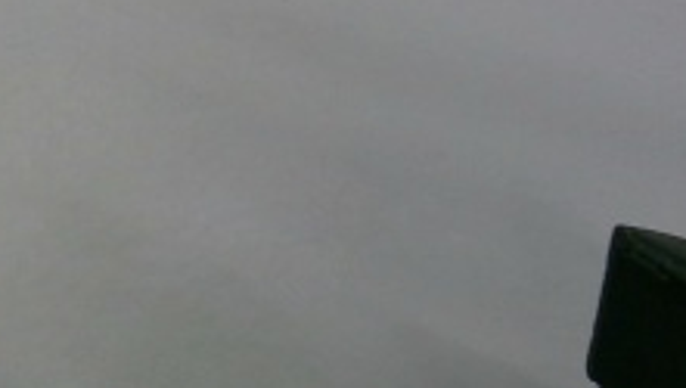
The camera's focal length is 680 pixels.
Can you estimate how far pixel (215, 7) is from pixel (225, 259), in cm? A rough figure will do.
7
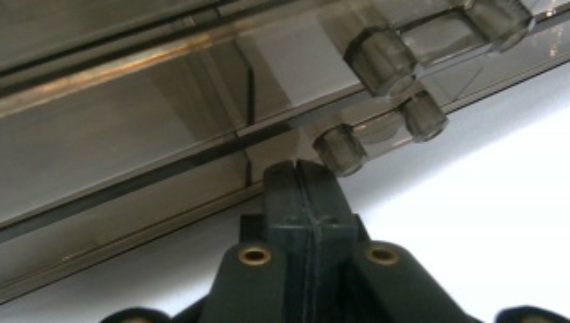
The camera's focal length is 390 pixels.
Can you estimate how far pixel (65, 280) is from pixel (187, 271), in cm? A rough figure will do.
3
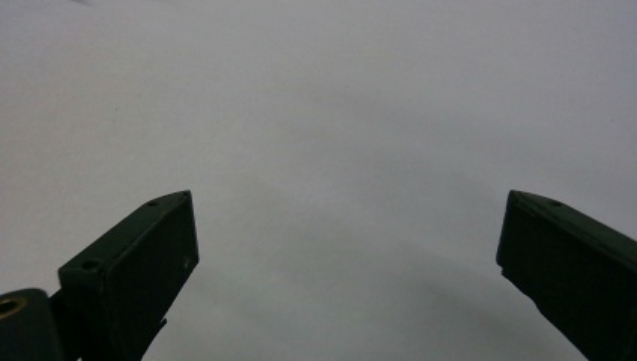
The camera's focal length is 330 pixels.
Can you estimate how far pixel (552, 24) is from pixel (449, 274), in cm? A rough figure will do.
17
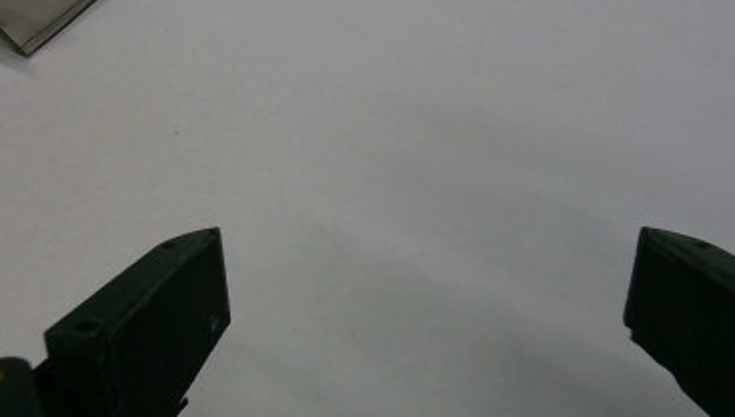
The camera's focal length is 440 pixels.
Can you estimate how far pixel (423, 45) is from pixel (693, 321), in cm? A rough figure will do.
15
